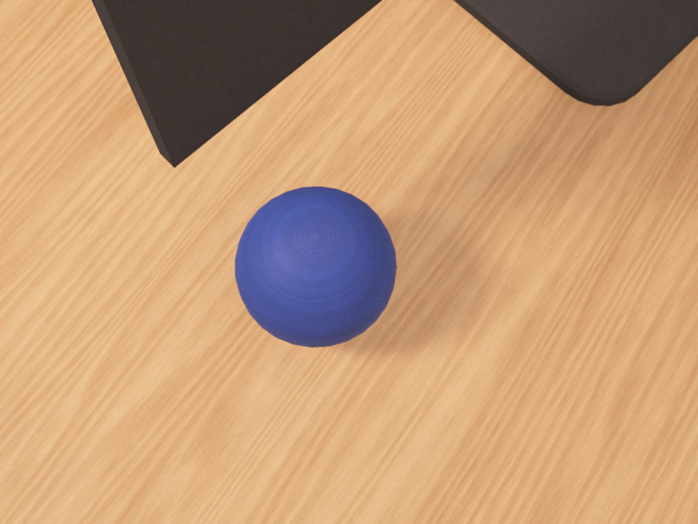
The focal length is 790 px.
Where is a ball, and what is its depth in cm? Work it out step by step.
Pixel: (315, 266)
Edges: (235, 267), (396, 267)
Apparent size = 396 − 235 = 161 px
Physical size ≈ 6.4 cm
Depth = focal length × physical size ÷ apparent size = 790 × 6.4 ÷ 161 = 31.4 cm
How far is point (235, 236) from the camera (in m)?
0.369
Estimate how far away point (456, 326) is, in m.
0.356
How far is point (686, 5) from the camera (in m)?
0.405
